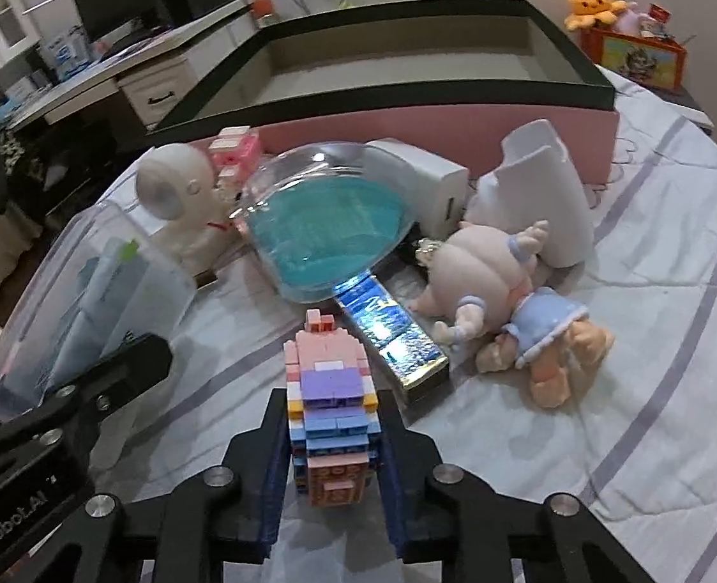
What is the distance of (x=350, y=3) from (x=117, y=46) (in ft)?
3.31

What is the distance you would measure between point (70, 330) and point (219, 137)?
12.9 cm

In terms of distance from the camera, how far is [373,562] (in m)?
0.10

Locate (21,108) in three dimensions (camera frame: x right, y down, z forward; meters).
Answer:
(-1.797, -1.030, 1.369)

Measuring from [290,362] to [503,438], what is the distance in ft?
0.25

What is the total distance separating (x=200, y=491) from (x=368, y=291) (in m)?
0.10

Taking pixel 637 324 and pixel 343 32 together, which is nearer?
pixel 637 324

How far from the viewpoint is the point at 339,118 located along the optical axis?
7.73 inches

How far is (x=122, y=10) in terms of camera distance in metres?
1.08

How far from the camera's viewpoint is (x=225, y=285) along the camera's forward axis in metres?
0.20

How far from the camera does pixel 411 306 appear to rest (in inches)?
6.49

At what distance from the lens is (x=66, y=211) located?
1.50m

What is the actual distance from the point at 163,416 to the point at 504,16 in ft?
1.41

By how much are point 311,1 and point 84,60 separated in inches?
51.09

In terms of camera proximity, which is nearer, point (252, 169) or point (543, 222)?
point (543, 222)

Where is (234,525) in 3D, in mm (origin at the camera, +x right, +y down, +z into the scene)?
(-24, 46, 65)

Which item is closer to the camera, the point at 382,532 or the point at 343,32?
the point at 382,532

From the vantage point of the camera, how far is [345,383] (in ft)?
0.33

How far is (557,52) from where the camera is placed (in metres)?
0.23

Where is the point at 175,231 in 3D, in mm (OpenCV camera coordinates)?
(-100, -34, 198)

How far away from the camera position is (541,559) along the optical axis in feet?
0.20

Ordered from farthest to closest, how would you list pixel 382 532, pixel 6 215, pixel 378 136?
pixel 6 215, pixel 378 136, pixel 382 532

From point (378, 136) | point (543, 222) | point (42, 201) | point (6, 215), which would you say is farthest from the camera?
point (6, 215)
